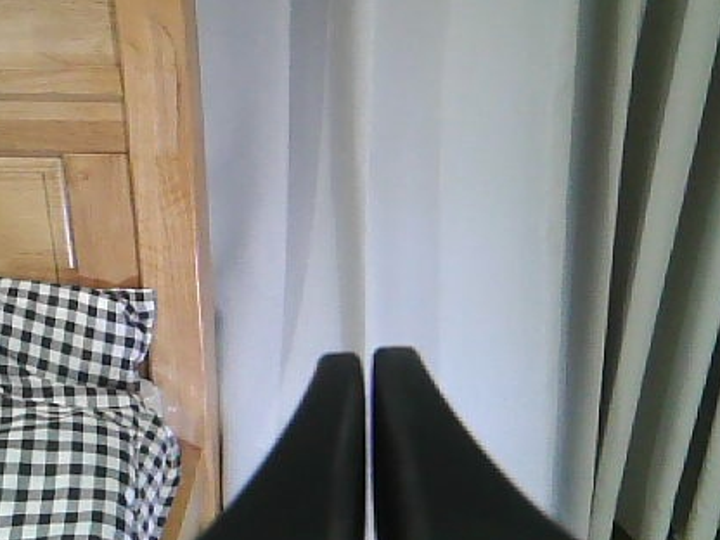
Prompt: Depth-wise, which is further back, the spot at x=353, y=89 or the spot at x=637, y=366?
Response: the spot at x=637, y=366

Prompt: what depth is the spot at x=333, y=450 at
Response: 0.090m

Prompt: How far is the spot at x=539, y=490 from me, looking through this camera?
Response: 1.067m

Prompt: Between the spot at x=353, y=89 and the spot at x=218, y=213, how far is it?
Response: 0.220m

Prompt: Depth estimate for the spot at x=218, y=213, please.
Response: 0.957m

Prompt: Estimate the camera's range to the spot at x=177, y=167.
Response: 0.818m

